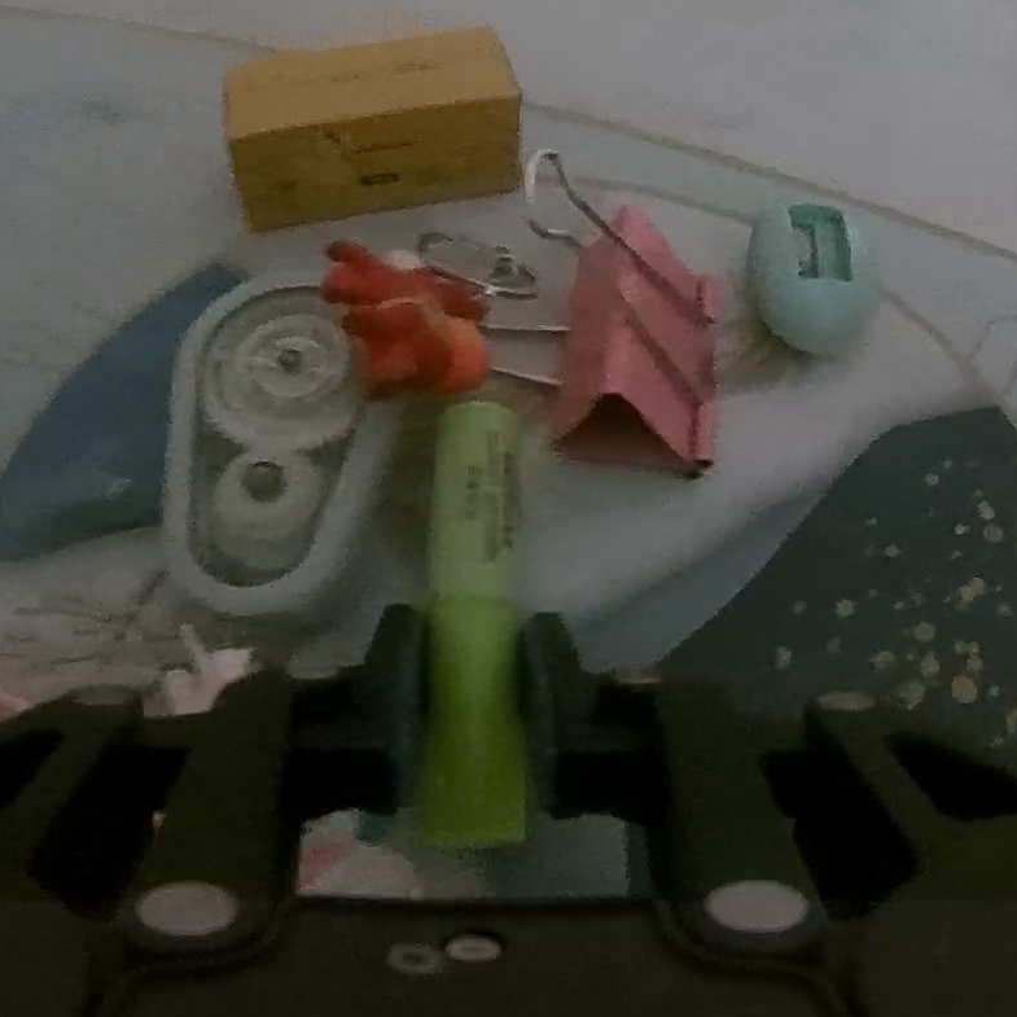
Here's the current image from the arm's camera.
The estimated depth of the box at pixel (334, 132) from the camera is 21 centimeters.
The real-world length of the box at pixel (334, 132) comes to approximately 7 centimeters.
